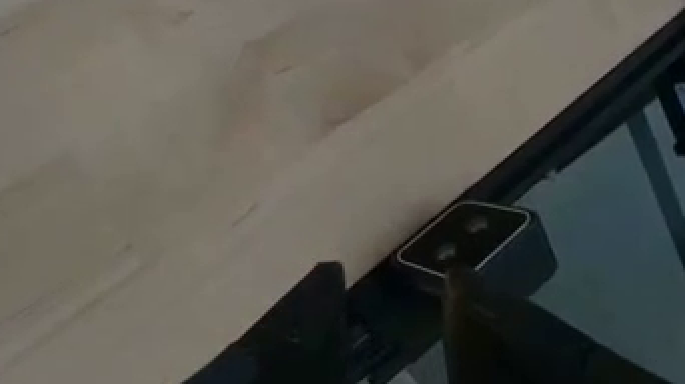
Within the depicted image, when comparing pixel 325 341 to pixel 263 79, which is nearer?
pixel 325 341

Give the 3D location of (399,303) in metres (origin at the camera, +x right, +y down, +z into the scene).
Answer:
(0.022, 0.042, 0.248)

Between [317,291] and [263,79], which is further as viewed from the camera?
[263,79]

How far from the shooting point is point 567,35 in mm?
321

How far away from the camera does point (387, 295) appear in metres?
0.255

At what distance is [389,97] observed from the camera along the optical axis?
10.69 inches

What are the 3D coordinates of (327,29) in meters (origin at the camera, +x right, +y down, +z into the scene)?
(-0.006, -0.065, 0.256)

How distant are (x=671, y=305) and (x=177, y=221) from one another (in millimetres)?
1566

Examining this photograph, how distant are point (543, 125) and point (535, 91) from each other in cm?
1.7

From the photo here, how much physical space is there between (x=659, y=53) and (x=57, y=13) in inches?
12.06

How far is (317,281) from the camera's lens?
0.096 m

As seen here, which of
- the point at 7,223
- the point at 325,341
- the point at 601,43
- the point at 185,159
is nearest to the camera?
the point at 325,341

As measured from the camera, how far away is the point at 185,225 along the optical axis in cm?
23.1

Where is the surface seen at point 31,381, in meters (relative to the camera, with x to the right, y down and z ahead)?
(-0.100, 0.061, 0.209)

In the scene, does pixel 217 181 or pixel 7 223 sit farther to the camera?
pixel 217 181

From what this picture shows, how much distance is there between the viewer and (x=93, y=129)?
0.707 ft

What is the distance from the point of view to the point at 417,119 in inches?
10.97

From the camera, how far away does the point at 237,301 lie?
9.53 inches

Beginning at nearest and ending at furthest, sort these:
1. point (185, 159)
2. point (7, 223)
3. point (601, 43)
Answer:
point (7, 223) → point (185, 159) → point (601, 43)

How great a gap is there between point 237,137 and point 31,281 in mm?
85

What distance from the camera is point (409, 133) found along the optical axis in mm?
277

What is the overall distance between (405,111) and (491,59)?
5.4cm
